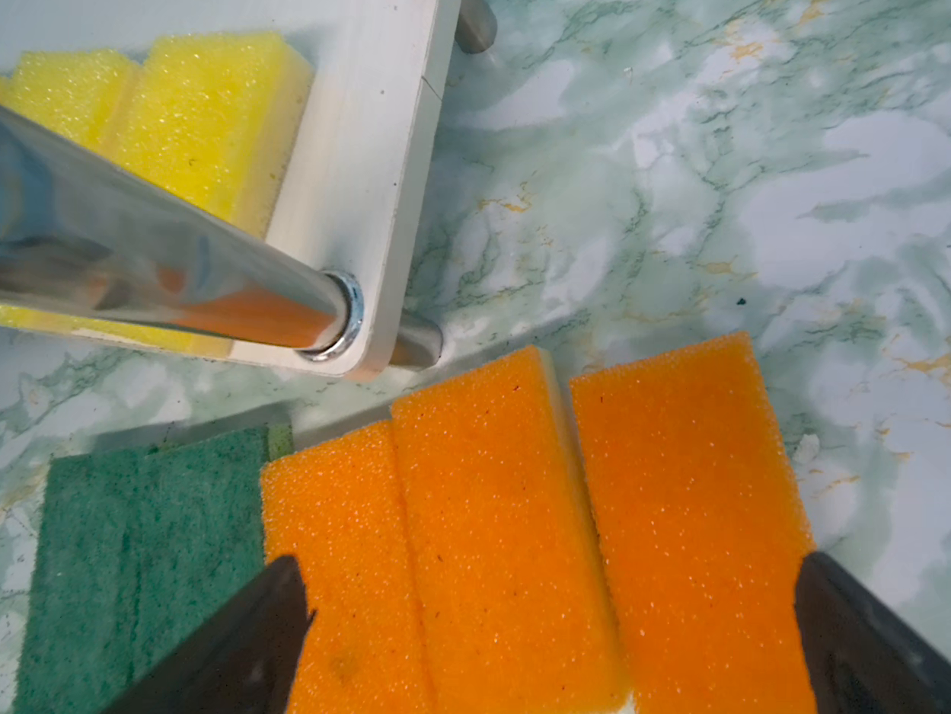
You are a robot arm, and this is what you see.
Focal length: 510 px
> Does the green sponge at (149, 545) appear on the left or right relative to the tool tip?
left
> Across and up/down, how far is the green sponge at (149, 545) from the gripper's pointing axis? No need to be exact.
left 0.18 meters / down 0.12 meters
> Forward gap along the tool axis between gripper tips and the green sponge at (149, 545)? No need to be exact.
about 0.10 meters
